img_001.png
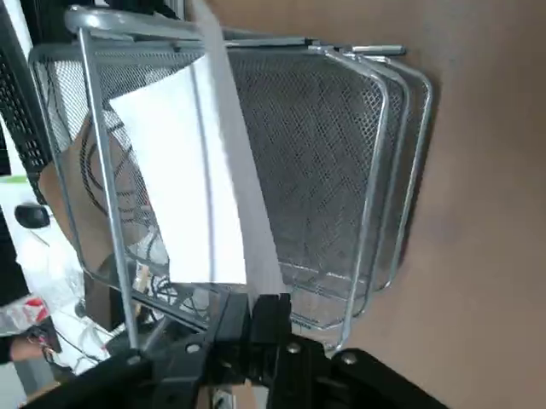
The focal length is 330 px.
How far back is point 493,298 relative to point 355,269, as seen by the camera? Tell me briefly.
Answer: About 0.107 m.
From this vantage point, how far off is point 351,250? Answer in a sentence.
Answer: I'd say 0.282 m.
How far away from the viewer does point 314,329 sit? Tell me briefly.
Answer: Somewhere near 0.346 m.
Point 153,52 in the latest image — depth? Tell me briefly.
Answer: Depth: 0.260 m.
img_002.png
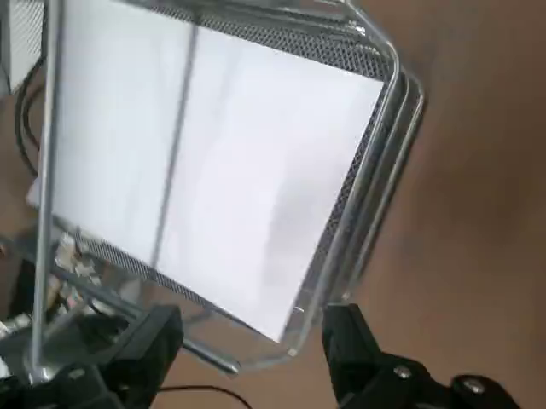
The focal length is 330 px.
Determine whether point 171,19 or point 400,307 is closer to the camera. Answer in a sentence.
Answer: It looks like point 171,19 is nearer.
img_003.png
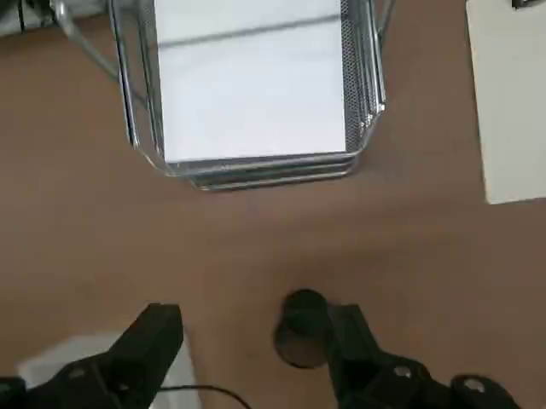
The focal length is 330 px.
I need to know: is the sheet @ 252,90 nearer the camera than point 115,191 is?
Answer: Yes.
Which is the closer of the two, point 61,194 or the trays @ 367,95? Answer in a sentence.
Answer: The trays @ 367,95 are nearer.
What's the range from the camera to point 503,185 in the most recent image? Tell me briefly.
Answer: 0.508 m, roughly.
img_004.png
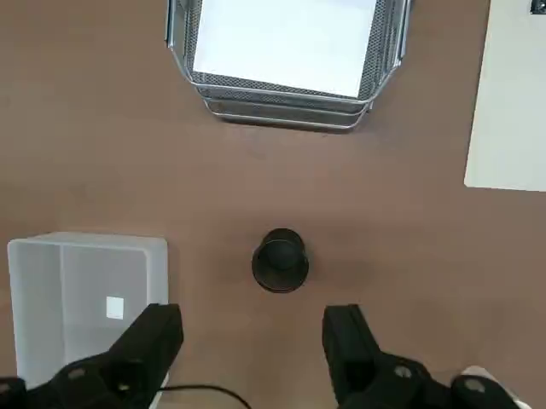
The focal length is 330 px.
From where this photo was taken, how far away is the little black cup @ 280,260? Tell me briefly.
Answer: About 0.607 m from the camera.
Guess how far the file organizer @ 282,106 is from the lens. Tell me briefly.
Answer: 0.471 m from the camera.
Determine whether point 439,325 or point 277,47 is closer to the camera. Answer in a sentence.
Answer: Point 277,47 is in front.
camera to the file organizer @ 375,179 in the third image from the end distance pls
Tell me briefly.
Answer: 0.280 m.
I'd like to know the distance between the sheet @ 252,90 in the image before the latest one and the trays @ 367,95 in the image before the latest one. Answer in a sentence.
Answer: They're about 0.129 m apart.
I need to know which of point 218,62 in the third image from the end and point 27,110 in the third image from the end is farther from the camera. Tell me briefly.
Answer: point 27,110 in the third image from the end
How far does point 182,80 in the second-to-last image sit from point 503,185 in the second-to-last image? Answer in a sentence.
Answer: I get 0.493 m.
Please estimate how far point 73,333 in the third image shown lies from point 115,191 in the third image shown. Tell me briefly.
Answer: Around 0.282 m.
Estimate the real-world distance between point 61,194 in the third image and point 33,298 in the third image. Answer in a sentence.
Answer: My estimate is 0.207 m.
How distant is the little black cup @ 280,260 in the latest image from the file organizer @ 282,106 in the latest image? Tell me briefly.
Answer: Looks like 0.277 m.
